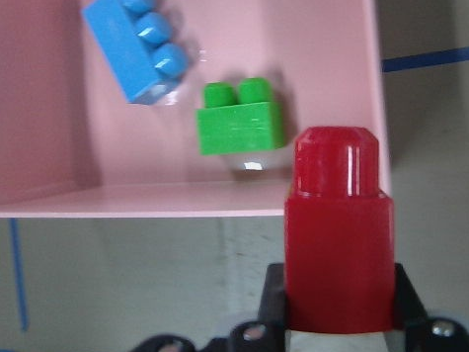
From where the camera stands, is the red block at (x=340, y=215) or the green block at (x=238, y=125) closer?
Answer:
the red block
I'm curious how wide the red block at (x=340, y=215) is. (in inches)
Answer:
1.3 in
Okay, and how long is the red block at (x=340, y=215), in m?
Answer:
0.061 m
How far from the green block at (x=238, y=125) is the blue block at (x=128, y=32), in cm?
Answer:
12.6 cm
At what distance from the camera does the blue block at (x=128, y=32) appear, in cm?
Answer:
38.3 cm
